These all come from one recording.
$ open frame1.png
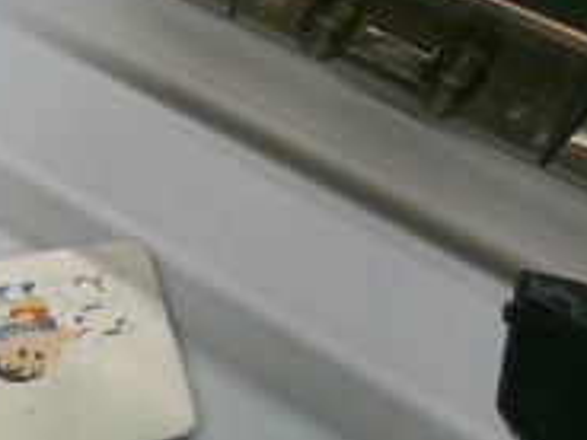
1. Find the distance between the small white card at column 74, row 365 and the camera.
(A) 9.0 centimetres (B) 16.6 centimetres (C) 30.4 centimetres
B
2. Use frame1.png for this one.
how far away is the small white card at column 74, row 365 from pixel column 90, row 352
0.5 centimetres
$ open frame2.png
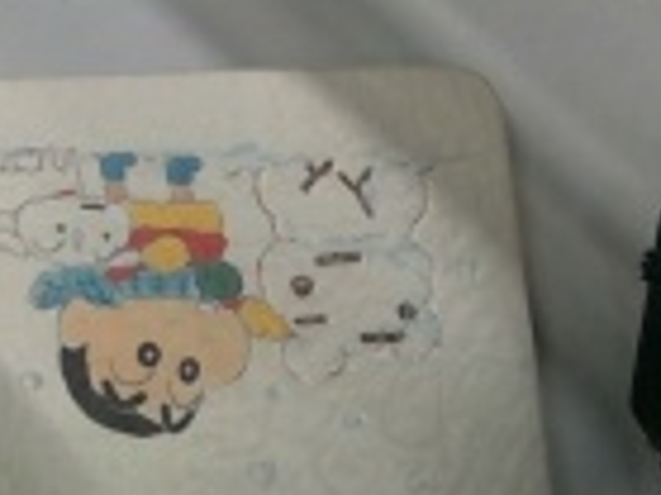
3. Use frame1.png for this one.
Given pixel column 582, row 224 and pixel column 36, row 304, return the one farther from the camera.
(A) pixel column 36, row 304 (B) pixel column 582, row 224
B
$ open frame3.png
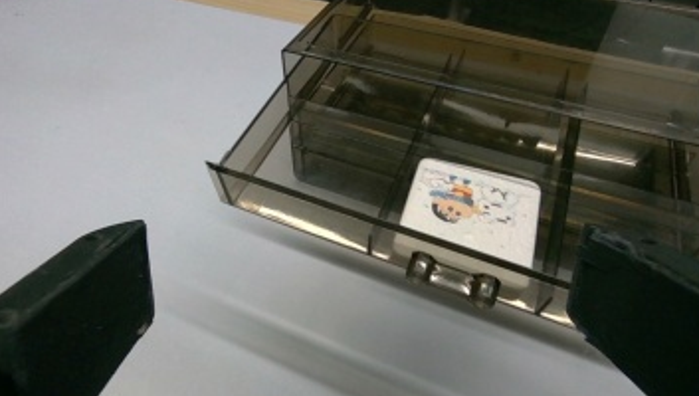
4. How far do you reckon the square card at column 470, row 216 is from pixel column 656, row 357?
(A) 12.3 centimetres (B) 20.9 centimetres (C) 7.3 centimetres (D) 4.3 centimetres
A
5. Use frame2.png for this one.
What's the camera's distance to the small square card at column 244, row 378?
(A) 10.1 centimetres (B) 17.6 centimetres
A
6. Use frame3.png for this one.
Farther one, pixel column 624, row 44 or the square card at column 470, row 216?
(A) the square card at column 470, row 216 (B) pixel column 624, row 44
B
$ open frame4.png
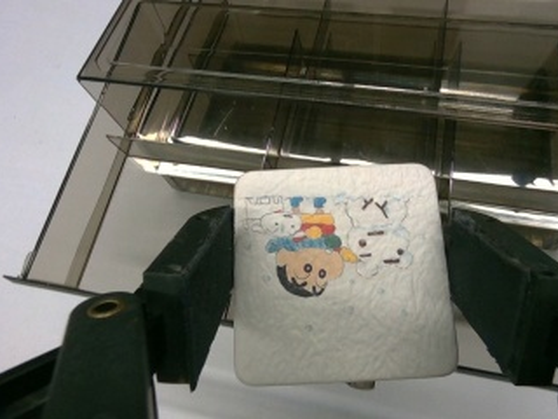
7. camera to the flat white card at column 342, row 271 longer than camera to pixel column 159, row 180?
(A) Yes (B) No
B
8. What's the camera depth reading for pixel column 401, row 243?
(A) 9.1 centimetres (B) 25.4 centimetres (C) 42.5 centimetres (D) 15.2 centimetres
A
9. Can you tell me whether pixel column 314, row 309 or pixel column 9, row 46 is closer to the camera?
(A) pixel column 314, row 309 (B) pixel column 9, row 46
A
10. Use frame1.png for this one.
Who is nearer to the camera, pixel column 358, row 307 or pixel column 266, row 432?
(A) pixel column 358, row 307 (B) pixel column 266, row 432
B
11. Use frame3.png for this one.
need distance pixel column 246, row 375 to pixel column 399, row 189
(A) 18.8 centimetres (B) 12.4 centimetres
B
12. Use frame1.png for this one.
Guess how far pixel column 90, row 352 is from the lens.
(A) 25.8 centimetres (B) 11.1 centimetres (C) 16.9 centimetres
C
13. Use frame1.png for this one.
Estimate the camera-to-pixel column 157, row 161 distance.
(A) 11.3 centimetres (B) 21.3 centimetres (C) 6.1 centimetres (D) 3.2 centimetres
B
